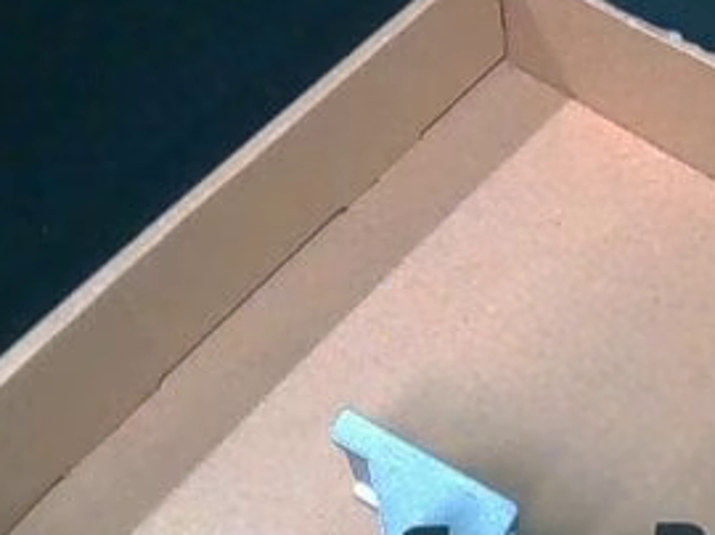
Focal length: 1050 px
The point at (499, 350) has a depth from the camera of 24.3cm.
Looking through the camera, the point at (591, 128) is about 27.0cm away.
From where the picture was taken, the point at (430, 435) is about 23.5cm away.
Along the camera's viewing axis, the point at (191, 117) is 29.9cm out.
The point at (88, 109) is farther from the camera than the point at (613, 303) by 6.2cm.
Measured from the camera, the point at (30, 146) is 30.2cm away.
